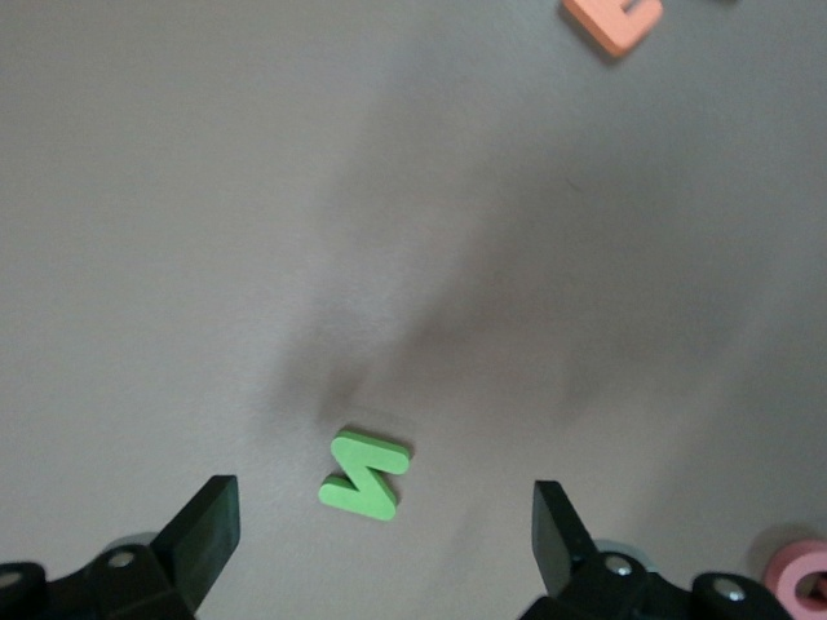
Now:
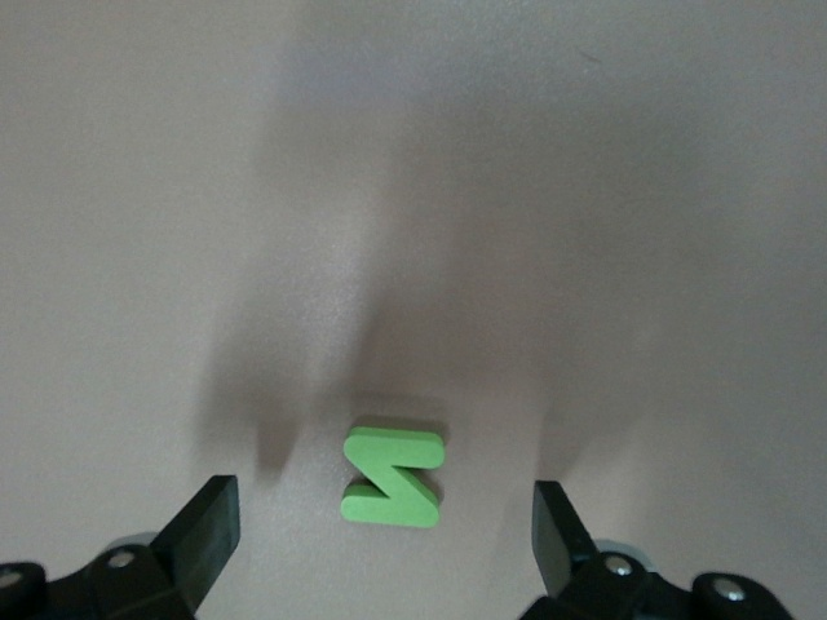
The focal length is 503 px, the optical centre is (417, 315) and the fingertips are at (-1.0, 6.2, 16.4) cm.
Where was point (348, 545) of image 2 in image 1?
[318, 524]
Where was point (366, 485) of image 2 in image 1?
[342, 478]
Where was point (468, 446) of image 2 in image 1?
[429, 461]
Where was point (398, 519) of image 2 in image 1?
[362, 510]
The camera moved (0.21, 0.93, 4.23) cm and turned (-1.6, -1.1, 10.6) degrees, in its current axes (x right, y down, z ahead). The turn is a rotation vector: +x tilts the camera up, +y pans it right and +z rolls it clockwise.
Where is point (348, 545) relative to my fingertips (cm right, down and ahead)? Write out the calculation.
Match in image 1: (318, 524)
Lens distortion: small
Corrected for the turn = (318, 524) rotated by (1.6, 1.1, -10.6) degrees = (367, 521)
Parallax in y = 521 - 545 = -24 px
Pixels from centre = 521 - 315 = 206 px
Depth = (focal length * move down - pixels from centre * move ahead) / parallax = (503 * 0.93 - 206 * 4.23) / (-24) = (467.79 - 871.38) / (-24) = -403.59 / (-24) = 16.8 cm
Right of the camera = (x - centre x) * depth / focal length = (348 - 417) * 16.8 / 503 = -2.3 cm
Down from the camera = (y - centre y) * depth / focal length = (545 - 315) * 16.8 / 503 = 7.7 cm
Offset = (right, down, depth) - fingertips = (-2.3, 7.7, 16.8) - (-1.0, 6.2, 16.4) = (-1.3, 1.5, 0.4) cm
If I closed now, would that point be between the fingertips? maybe
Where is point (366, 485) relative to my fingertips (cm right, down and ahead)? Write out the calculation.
Match in image 1: (342, 478)
Lens distortion: small
Corrected for the turn = (342, 478) rotated by (1.6, 1.1, -10.6) degrees = (382, 472)
Parallax in x = 382 - 366 = 16 px
Pixels from centre = 382 - 417 = -35 px
Depth = (focal length * move right - pixels from centre * move ahead) / parallax = (503 * 0.21 - (-35) * 4.23) / 16 = (105.63 - (-148.05)) / 16 = 253.68 / 16 = 15.9 cm
Right of the camera = (x - centre x) * depth / focal length = (366 - 417) * 15.9 / 503 = -1.6 cm
Down from the camera = (y - centre y) * depth / focal length = (485 - 315) * 15.9 / 503 = 5.4 cm
Offset = (right, down, depth) - fingertips = (-1.6, 5.4, 15.9) - (-1.0, 6.2, 16.4) = (-0.6, -0.8, -0.5) cm
If I closed now, would that point be between the fingertips? yes
